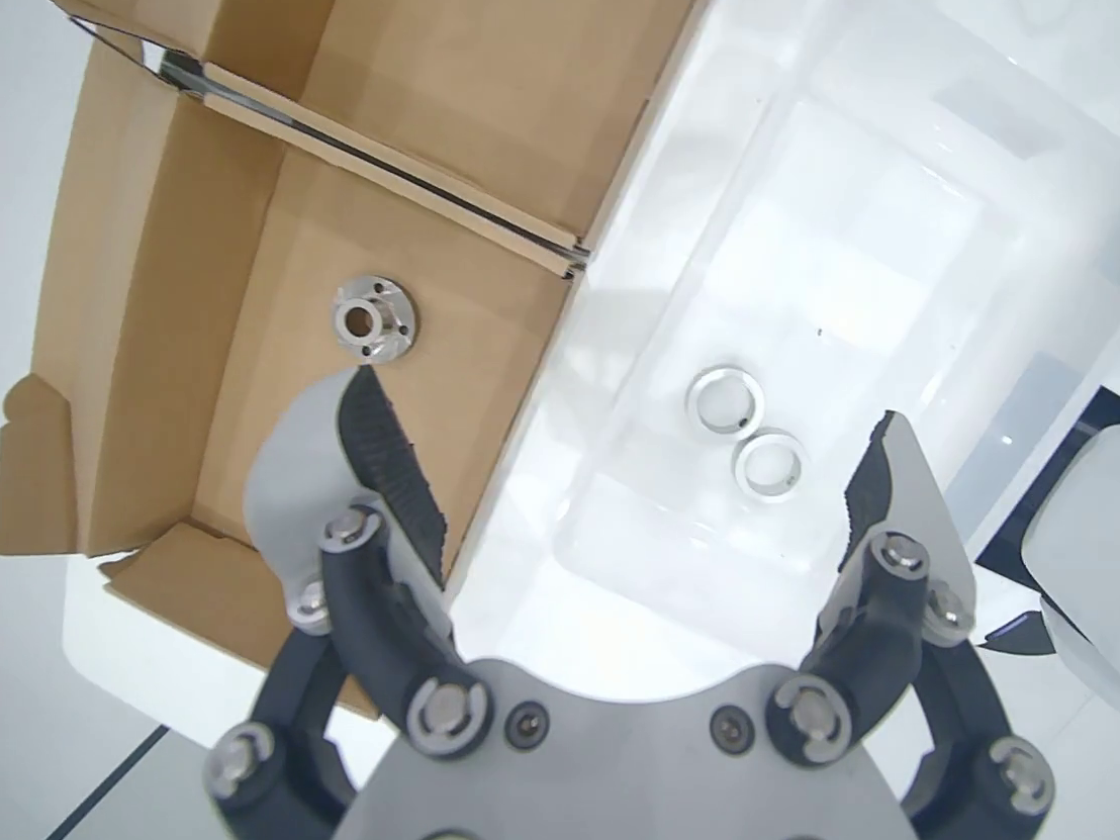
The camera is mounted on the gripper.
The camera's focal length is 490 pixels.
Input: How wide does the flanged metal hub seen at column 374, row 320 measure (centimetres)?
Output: 4.9
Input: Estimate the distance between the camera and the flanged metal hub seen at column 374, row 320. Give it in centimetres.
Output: 29.2
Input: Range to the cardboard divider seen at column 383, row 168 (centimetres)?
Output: 23.4
